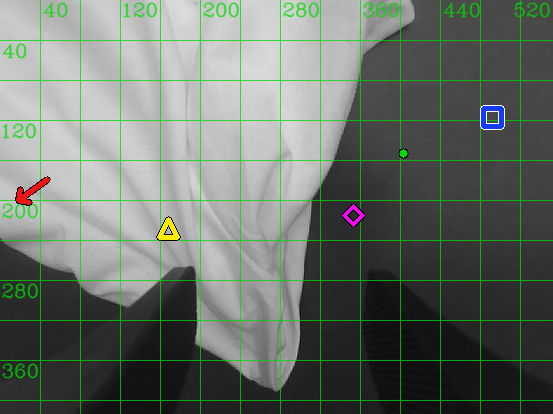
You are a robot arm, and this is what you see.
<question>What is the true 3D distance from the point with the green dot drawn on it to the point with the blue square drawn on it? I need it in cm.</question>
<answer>5.0 cm</answer>
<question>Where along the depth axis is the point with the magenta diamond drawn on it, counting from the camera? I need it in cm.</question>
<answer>24.7 cm</answer>
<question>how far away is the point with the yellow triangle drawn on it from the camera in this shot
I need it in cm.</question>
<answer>23.1 cm</answer>
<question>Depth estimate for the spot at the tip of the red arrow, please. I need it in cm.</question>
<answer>24.4 cm</answer>
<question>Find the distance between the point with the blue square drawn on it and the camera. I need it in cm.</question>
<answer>23.2 cm</answer>
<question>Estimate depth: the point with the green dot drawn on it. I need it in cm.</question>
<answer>24.0 cm</answer>
